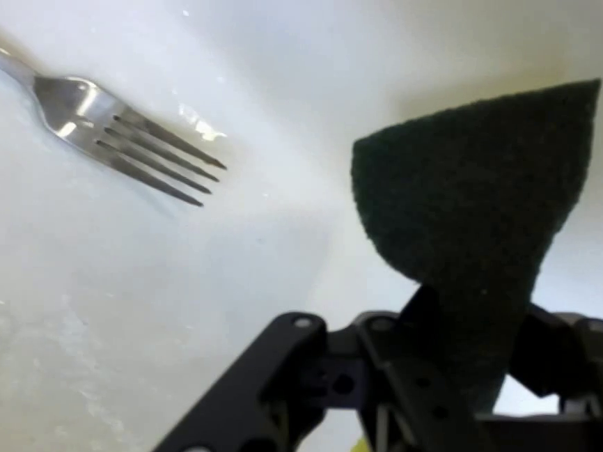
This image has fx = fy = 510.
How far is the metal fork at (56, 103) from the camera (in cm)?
21.3
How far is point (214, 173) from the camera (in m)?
0.237
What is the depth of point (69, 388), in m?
0.213
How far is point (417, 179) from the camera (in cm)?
12.5
